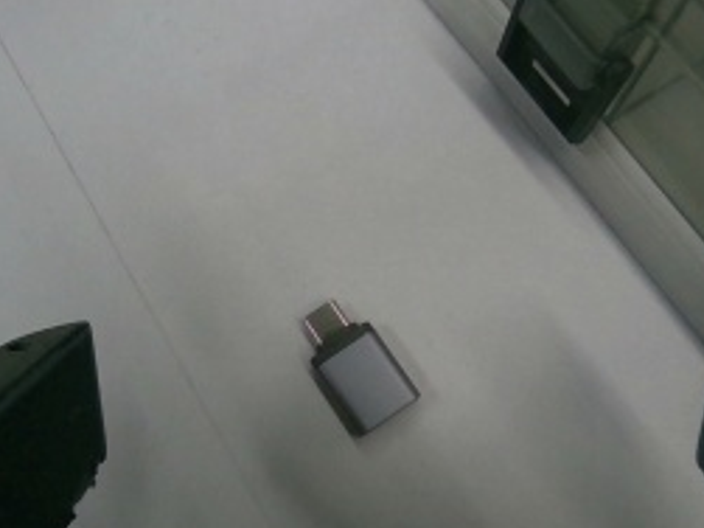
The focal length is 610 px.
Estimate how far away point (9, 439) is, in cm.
6.8
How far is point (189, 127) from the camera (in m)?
0.142
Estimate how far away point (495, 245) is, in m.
0.129
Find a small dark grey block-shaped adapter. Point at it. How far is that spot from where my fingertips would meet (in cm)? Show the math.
Where the fingertips would meet: at (389, 349), depth: about 11.2 cm
Small dark grey block-shaped adapter: at (366, 383), depth: about 11.9 cm
Forward = object depth - fingertip depth = 11.9 - 11.2 = 0.7 cm
Right of the fingertips: about -0.4 cm
Down from the fingertips: about 0.7 cm
Distance = sqrt(forward^2 + right^2 + down^2) = sqrt(0.7^2 + (-0.4)^2 + 0.7^2) = 1.1 cm
